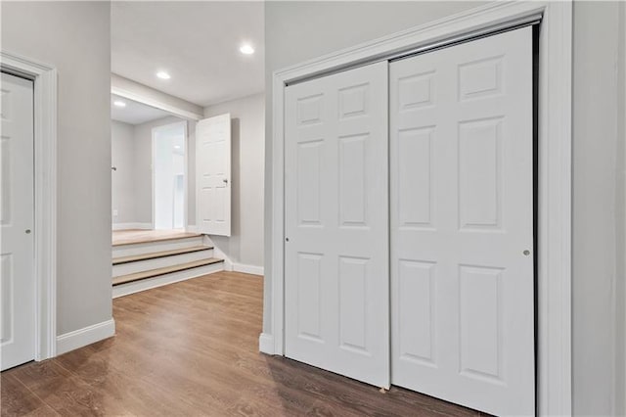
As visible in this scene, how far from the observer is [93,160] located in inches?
95.0

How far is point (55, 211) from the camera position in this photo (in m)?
2.14

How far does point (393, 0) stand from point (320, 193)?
1.19 m

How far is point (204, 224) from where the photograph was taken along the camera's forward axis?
5047 mm

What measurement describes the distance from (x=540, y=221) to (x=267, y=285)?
1.67 meters

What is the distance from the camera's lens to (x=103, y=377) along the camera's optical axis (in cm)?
188

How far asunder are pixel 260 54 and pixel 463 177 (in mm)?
2857

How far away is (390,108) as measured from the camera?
1783 mm

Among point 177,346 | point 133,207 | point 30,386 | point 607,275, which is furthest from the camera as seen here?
point 133,207

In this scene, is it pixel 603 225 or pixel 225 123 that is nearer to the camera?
pixel 603 225

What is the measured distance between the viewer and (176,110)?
479cm

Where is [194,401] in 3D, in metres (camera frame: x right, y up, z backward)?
(-0.64, -1.03, -1.65)

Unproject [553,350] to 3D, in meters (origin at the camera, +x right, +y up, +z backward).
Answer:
(1.08, -0.64, -1.38)

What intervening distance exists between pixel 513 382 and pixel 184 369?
6.13 feet

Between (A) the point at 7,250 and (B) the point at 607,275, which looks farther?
(A) the point at 7,250

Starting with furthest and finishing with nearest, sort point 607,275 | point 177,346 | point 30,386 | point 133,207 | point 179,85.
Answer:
point 133,207 > point 179,85 > point 177,346 > point 30,386 > point 607,275

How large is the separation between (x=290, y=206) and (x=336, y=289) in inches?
25.0

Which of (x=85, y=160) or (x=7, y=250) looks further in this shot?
(x=85, y=160)

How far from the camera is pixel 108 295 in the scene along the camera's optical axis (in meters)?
2.51

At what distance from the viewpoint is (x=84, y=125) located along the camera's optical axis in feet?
7.70

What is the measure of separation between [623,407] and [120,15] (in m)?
4.20

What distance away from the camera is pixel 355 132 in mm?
1874

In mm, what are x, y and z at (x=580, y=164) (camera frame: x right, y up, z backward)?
(1178, 192, -1353)
